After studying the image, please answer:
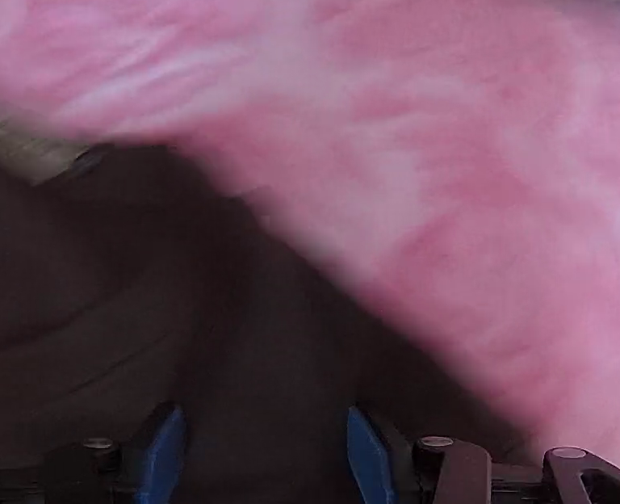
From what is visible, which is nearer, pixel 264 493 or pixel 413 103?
pixel 264 493

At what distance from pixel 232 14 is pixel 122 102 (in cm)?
6.9

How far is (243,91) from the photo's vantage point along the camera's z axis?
231mm

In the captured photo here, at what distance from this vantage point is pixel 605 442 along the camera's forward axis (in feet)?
0.548

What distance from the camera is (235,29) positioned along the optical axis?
25.0 cm

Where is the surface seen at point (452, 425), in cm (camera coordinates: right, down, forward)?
(4.2, 5.0, 16.8)

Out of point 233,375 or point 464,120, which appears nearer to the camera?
point 233,375

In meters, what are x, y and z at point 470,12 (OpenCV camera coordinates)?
(0.078, -0.114, 0.265)

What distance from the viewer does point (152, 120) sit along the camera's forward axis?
219mm

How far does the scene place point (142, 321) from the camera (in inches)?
6.70

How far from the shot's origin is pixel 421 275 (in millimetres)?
194

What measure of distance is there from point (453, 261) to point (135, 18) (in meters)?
0.177

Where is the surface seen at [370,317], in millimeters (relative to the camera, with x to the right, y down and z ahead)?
(19, 20, 184)

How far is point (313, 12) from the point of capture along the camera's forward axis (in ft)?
0.837

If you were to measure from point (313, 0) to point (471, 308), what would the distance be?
158 millimetres

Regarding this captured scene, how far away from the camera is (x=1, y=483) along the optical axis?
0.249ft

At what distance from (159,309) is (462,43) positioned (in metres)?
0.178

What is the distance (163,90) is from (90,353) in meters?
0.114

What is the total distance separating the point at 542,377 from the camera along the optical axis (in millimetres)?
178

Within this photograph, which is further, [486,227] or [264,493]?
[486,227]

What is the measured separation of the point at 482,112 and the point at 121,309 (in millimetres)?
159
